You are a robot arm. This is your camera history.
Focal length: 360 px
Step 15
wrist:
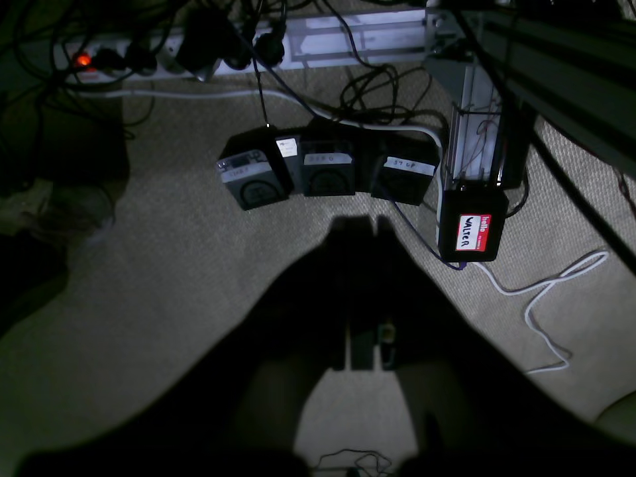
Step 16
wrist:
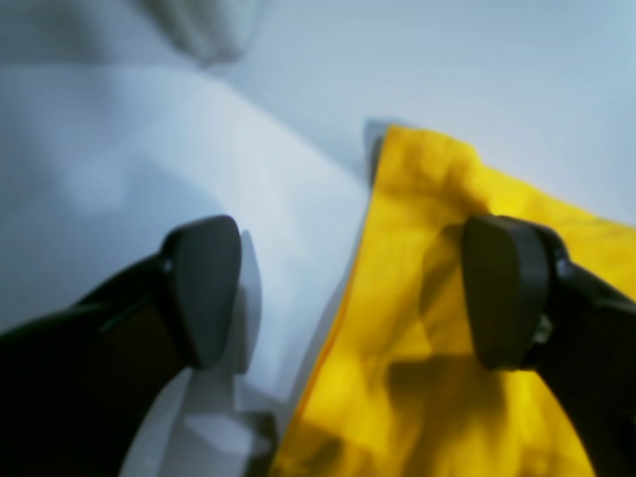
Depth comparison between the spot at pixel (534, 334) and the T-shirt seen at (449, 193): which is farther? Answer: That would be the T-shirt seen at (449, 193).
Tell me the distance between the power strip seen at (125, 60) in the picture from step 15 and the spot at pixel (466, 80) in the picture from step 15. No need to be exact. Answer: Close to 44 centimeters.
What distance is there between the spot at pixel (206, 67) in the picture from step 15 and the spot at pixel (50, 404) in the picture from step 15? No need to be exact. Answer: approx 127 centimeters
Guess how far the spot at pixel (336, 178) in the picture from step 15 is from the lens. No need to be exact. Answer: Around 60 centimeters.
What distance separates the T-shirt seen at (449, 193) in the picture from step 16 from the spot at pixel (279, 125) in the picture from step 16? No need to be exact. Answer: About 6 centimeters.
